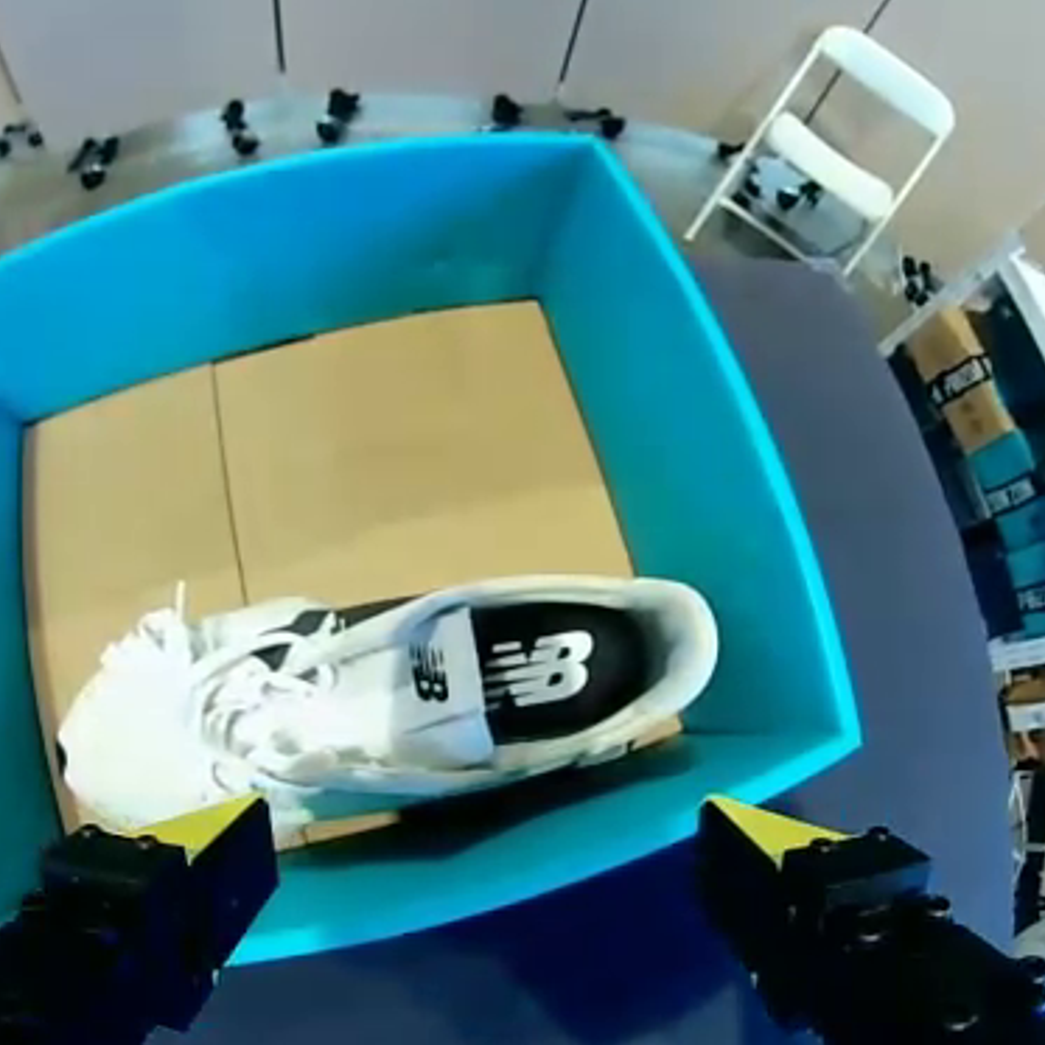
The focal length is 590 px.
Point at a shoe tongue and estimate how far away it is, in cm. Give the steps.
Pixel: (407, 693)
Edges: (398, 639), (420, 766)
Size in pixels = sqrt((420 - 398)^2 + (766 - 639)^2) = 129 px
Real size: about 4.3 cm
Distance from the camera = focal length * real size / size in pixels = 590 * 4.3 / 129 = 19.7 cm
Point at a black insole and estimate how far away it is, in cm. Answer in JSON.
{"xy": [564, 665], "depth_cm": 26.3}
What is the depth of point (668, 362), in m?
0.24
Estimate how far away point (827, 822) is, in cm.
31.4
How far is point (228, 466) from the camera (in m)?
0.30
